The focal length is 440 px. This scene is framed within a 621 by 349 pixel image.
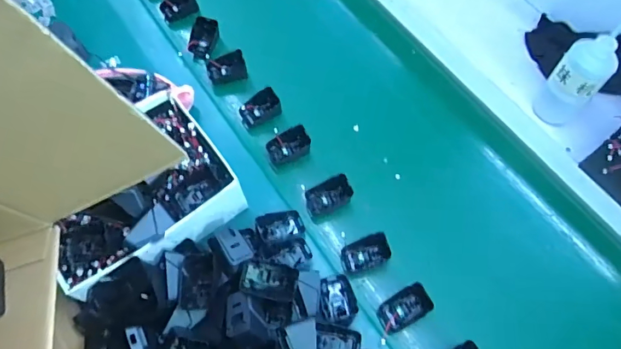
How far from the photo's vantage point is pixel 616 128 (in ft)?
2.296

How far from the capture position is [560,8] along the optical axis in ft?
3.589

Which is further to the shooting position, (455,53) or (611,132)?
(455,53)

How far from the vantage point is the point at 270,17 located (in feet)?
3.361

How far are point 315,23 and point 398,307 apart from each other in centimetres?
66.9

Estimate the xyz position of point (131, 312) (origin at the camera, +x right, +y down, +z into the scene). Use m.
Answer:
(-0.216, 0.168, 0.554)

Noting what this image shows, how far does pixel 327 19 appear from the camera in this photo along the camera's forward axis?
986 millimetres

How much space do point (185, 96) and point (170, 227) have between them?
25.5 centimetres

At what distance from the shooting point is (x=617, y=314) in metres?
0.603

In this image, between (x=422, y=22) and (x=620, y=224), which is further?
(x=422, y=22)

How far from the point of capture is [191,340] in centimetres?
55.2

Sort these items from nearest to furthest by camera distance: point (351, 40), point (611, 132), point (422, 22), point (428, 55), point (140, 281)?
point (140, 281)
point (611, 132)
point (428, 55)
point (351, 40)
point (422, 22)

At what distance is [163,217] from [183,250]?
55 millimetres

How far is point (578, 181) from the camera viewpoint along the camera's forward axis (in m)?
0.728

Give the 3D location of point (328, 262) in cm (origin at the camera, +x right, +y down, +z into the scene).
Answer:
(2.6, 12.8, 63.5)

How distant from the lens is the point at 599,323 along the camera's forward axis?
0.609 meters

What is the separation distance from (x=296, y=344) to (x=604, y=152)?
1.843ft

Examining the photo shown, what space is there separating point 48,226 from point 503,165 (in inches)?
26.79

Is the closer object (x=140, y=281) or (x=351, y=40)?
(x=140, y=281)

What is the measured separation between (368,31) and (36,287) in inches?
28.85

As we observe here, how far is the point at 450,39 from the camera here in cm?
103.2

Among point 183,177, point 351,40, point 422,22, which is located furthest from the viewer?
point 422,22

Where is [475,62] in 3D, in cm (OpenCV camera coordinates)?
(38.1, -26.0, 98.7)
